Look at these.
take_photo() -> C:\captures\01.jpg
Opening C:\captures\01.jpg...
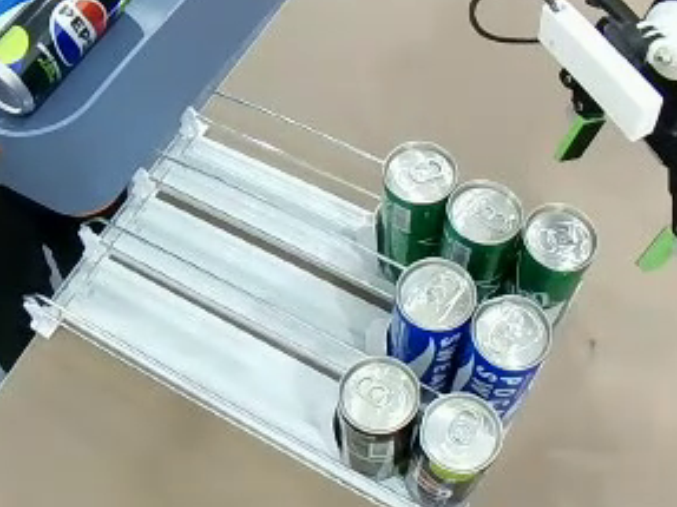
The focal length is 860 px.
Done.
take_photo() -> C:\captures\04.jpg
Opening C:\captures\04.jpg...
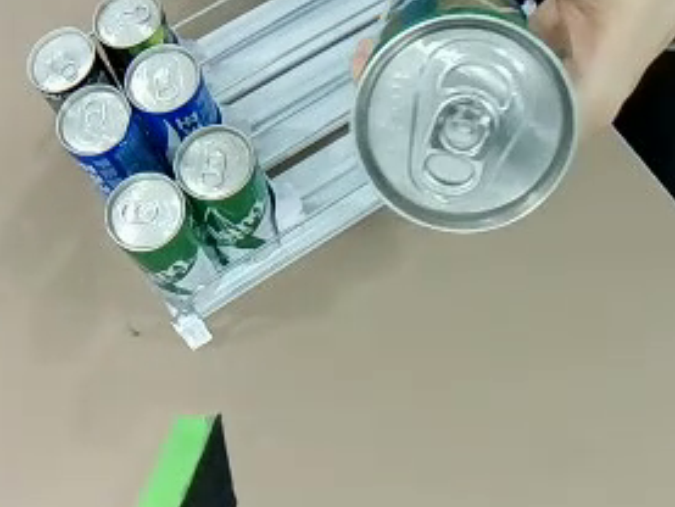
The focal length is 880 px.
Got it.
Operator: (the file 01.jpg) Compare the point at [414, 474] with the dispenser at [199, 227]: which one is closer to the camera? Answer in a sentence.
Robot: Of the two, the point at [414, 474] and the dispenser at [199, 227], the one nearest the camera is the point at [414, 474].
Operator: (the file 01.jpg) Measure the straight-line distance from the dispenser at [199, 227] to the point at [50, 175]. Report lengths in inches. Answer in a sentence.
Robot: Taking depth into account, the dispenser at [199, 227] and the point at [50, 175] are 10.0 inches apart.
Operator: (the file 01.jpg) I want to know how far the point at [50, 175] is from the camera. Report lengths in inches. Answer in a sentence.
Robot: The camera sees the point at [50, 175] at a depth of 18.5 inches.
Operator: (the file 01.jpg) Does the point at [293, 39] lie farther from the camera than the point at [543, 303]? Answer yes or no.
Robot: yes
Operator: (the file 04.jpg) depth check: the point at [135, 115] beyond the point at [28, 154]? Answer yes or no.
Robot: no
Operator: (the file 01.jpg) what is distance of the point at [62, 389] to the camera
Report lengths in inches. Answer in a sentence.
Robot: The z-distance from the camera to the point at [62, 389] is 25.6 inches.
